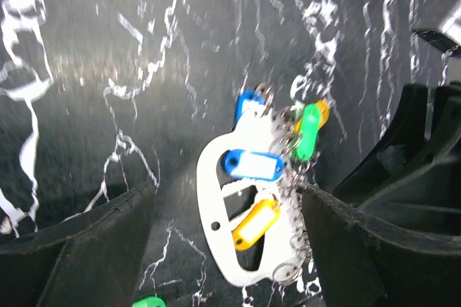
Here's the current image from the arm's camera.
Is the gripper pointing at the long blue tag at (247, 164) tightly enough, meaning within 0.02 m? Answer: No
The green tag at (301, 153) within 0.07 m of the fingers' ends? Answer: No
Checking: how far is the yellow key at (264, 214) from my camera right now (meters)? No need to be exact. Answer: 0.21
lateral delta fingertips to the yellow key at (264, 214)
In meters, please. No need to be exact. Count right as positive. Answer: 0.03
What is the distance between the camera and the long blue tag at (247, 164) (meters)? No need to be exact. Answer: 0.20
